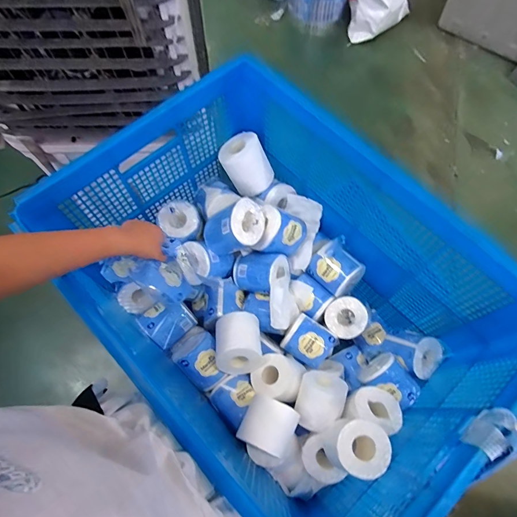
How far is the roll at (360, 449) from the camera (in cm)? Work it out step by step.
Edge pixels: (322, 447), (391, 447)
Real size ≈ 13.9 cm
Apparent size = 391 - 322 = 69 px
Focal length ≈ 330 px
Distance = focal length × real size / apparent size = 330 × 13.9 / 69 = 66.5 cm
